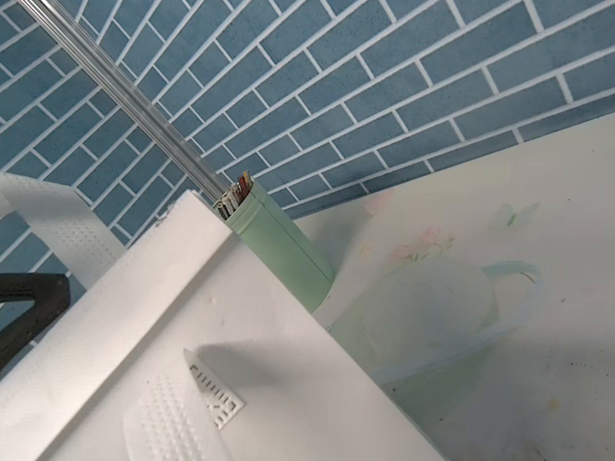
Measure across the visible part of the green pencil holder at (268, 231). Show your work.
Physical span ≈ 15.7 cm
Edge pixels: (242, 203), (326, 293)
Span in the image = sqrt((326 - 242)^2 + (293 - 203)^2) = 123 px
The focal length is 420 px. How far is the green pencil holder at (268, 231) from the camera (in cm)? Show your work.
Distance from the camera = focal length * physical span / span in the image = 420 * 15.7 / 123 = 53.6 cm
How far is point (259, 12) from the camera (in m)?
0.56
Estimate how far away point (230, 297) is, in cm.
16.3
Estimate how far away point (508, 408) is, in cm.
29.8
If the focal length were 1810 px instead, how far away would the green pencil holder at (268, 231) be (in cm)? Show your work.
Distance from the camera = focal length * physical span / span in the image = 1810 * 15.7 / 123 = 231.0 cm
